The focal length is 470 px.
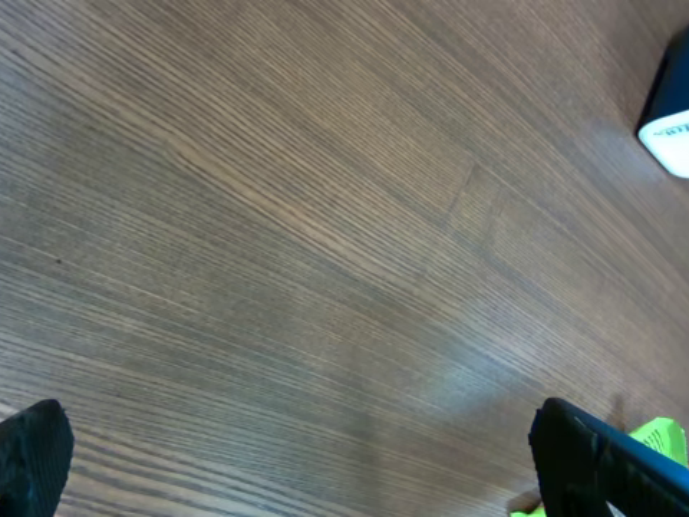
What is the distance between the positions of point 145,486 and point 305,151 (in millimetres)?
179

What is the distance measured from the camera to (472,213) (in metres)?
0.30

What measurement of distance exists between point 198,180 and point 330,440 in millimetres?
159

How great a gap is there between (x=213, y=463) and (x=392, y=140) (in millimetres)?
196

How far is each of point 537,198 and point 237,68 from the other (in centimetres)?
22.4

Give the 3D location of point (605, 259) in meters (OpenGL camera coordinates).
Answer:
(0.203, -0.001, -0.382)

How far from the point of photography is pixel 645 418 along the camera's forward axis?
1.431 feet

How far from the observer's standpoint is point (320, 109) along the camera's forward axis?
0.790ft

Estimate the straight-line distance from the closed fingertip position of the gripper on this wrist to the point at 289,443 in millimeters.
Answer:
167

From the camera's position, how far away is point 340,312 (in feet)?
0.84

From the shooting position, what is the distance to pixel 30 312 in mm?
178

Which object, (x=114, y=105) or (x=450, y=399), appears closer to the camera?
(x=114, y=105)

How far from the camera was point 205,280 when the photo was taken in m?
0.22

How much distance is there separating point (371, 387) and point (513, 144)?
0.18m

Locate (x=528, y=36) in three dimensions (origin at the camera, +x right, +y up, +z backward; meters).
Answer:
(0.120, 0.146, -0.316)

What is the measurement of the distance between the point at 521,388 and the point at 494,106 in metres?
0.20

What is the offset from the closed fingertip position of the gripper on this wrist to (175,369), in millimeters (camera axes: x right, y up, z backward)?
(-70, -18, -117)

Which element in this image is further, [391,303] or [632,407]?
[632,407]

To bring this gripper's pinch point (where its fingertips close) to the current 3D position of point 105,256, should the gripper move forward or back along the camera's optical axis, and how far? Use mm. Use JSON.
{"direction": "forward", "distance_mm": 97}

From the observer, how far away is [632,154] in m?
0.39

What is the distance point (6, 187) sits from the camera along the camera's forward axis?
171 mm

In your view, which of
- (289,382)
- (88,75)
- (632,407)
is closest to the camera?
(88,75)

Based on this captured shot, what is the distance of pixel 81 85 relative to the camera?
18.2 cm

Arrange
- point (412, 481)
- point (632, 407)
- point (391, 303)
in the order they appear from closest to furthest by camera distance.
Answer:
1. point (391, 303)
2. point (412, 481)
3. point (632, 407)

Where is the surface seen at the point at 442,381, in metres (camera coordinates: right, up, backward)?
(0.062, -0.078, -0.302)

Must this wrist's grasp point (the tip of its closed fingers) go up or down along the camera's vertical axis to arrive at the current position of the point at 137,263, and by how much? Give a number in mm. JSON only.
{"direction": "up", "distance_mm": 32}

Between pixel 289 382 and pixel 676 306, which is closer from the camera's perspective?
pixel 289 382
